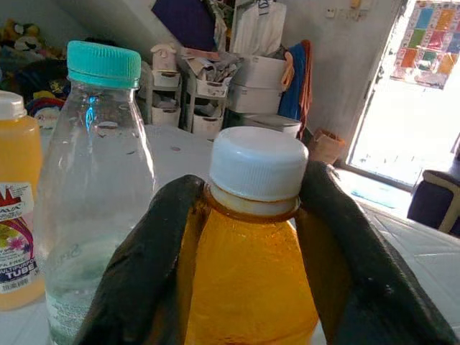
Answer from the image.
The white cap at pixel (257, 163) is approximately 1.0 in in width.
